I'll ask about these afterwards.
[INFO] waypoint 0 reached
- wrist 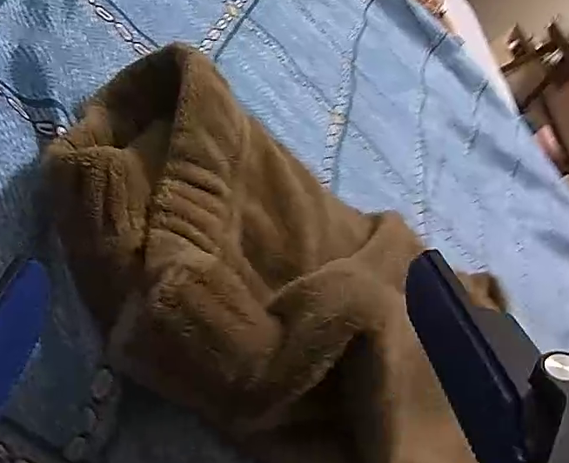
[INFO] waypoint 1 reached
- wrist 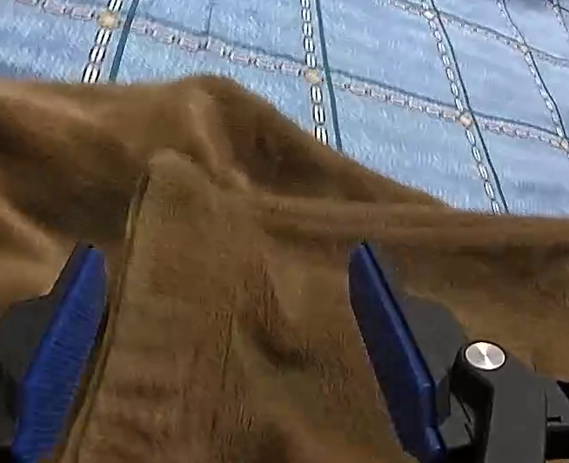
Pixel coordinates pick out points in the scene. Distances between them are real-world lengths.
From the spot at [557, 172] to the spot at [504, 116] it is 65 mm.
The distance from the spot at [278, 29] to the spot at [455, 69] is 163 mm.
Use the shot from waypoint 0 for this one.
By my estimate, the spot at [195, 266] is 186 mm from the camera.
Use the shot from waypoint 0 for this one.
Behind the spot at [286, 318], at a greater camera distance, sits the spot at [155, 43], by 122 mm.
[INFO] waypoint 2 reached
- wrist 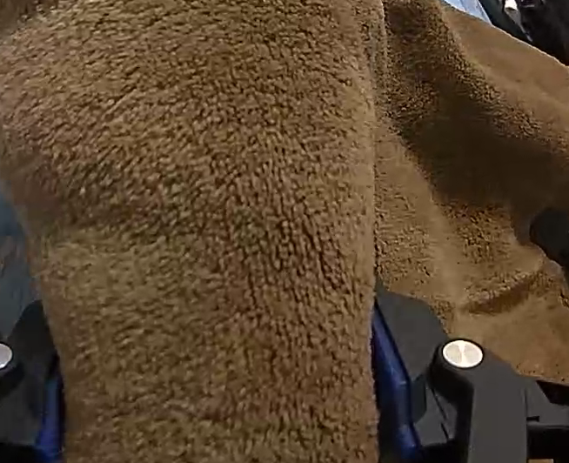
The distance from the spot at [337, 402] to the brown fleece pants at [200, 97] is 52 mm.
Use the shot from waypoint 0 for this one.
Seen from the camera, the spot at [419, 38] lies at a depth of 767 mm.
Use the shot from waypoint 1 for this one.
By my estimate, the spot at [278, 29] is 332 mm from the camera.
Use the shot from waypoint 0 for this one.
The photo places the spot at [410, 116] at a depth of 632 mm.
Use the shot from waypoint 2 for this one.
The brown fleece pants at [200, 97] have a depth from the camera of 82 mm.
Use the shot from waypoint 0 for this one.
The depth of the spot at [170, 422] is 208 mm.
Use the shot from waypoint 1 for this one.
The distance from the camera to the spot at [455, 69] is 407 mm.
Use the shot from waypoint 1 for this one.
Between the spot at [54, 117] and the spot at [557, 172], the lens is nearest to the spot at [54, 117].
